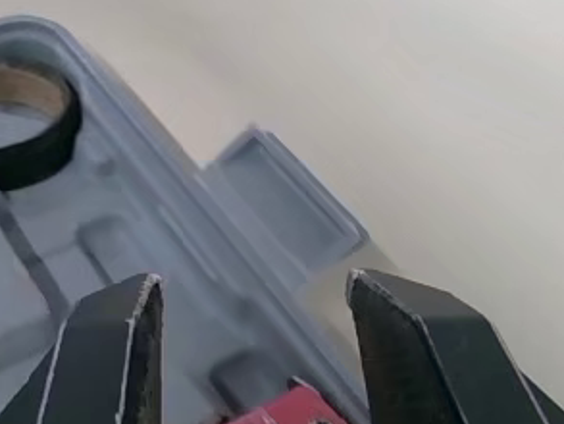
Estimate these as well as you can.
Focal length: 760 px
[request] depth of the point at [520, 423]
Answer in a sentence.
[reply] It's about 6.7cm away.
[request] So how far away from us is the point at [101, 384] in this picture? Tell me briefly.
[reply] About 6.7cm.
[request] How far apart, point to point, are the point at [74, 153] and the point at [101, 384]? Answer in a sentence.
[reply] It comes to 11.8cm.
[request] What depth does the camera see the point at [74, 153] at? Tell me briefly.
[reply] Somewhere near 17.6cm.
